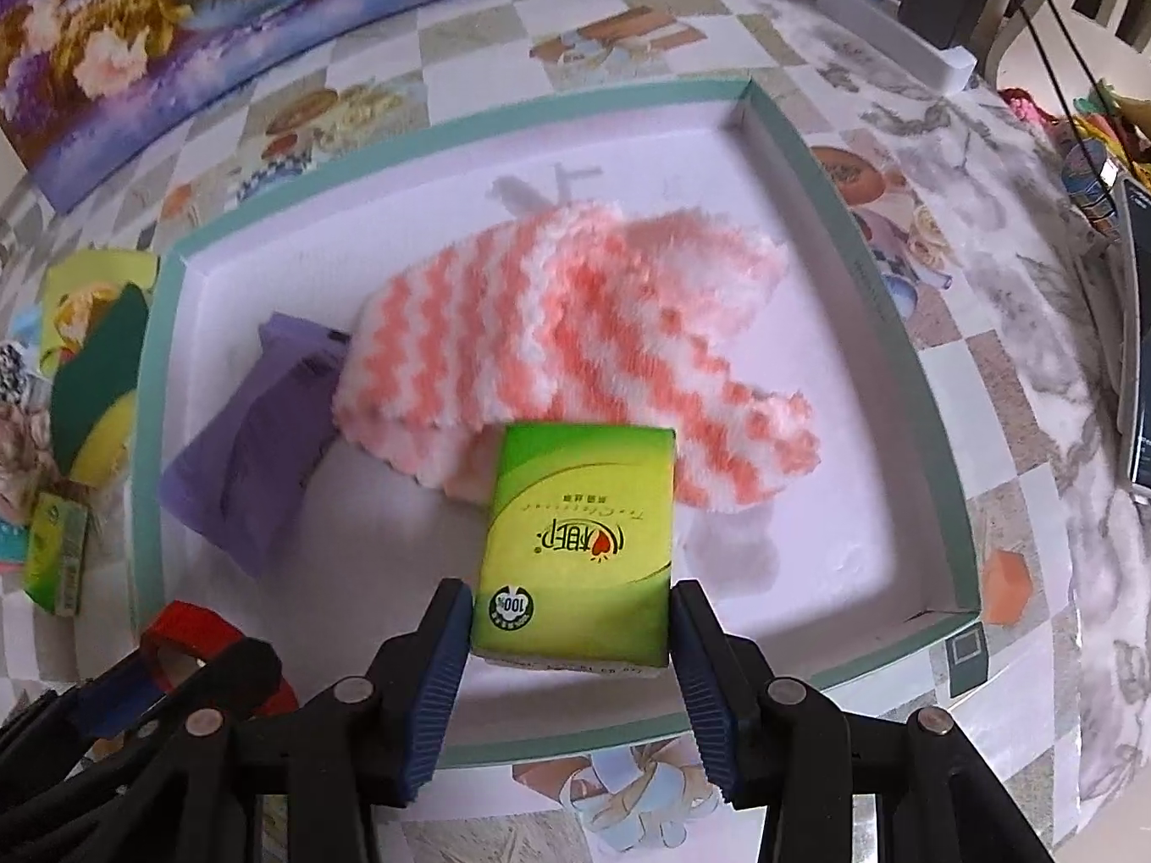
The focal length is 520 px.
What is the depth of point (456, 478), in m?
0.166
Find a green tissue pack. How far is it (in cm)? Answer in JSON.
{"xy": [575, 578], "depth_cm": 11.9}
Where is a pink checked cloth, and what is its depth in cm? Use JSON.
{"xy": [584, 314], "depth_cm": 15.0}
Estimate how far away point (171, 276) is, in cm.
19.4
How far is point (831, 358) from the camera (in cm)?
17.2
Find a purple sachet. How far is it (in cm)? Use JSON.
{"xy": [236, 483], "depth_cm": 14.8}
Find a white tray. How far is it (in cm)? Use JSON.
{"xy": [857, 570], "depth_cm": 15.4}
